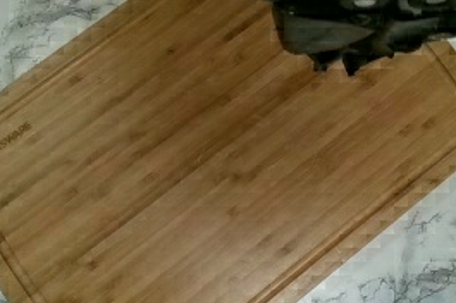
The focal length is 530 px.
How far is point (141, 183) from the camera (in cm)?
44.4
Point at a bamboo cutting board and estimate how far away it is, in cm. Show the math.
Pixel: (215, 173)
Opposite edges: (112, 12), (310, 285)
Apparent size = √((310 - 112)² + (285 - 12)²) = 337 px
Physical size ≈ 29.2 cm
Distance = focal length · physical size / apparent size = 530 · 29.2 / 337 = 45.9 cm
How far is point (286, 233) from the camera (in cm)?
43.3
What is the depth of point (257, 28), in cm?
46.8
